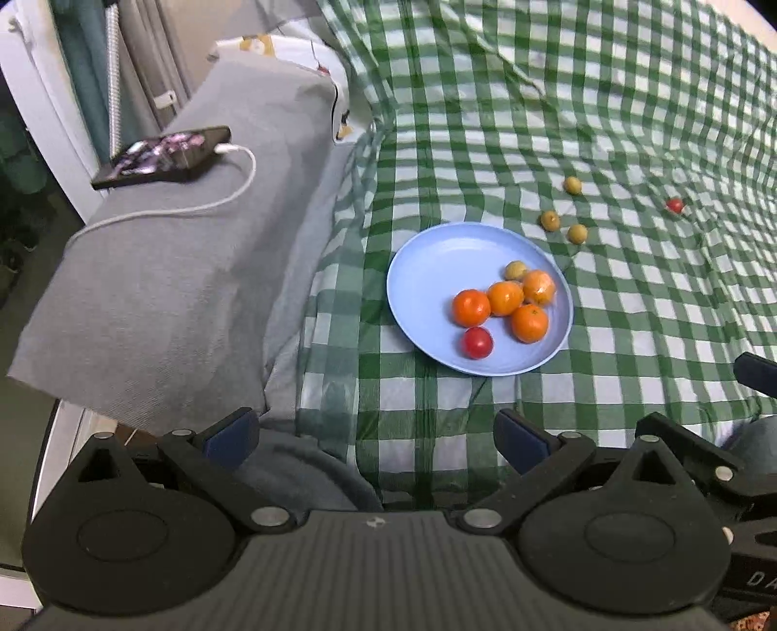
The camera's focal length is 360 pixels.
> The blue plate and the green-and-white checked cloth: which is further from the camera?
green-and-white checked cloth
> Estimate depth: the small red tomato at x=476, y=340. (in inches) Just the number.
12.7
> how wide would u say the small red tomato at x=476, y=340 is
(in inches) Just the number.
1.2
